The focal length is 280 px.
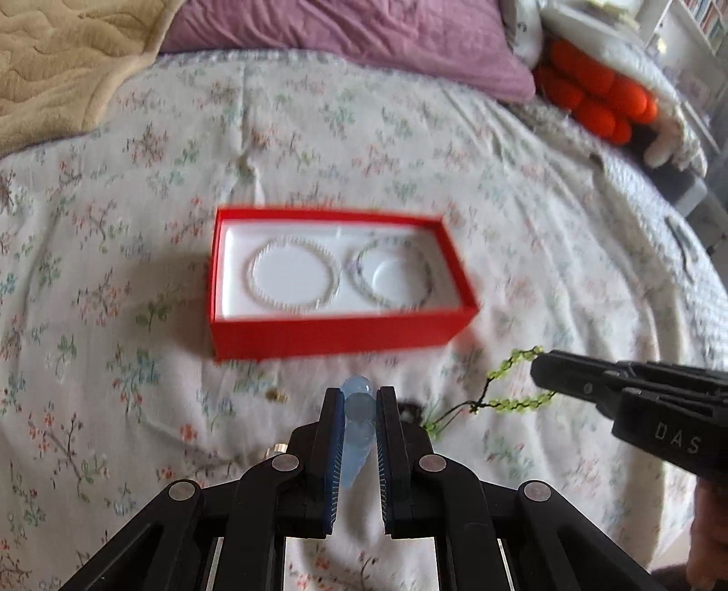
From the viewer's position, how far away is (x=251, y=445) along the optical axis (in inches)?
7.46

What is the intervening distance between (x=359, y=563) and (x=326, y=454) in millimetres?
145

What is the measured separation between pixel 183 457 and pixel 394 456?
6.13 inches

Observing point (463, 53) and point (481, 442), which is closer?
point (481, 442)

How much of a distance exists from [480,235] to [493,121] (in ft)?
0.877

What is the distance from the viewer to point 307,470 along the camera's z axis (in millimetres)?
76

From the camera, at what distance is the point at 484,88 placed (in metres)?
0.575

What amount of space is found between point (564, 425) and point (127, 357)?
36.2 cm

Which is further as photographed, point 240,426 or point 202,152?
point 202,152

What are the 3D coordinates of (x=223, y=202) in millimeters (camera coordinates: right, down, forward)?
(-128, -95, 274)

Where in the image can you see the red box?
(337,337)

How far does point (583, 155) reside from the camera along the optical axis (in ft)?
1.582

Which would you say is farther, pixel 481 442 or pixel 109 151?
pixel 109 151

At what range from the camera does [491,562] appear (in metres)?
0.045

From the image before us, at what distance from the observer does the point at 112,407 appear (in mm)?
167

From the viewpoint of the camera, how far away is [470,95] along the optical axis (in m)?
0.499

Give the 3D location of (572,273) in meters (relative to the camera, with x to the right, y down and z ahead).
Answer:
(0.267, -0.041, 0.365)

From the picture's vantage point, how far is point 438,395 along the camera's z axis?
0.243 m

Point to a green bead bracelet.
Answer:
[514, 387]
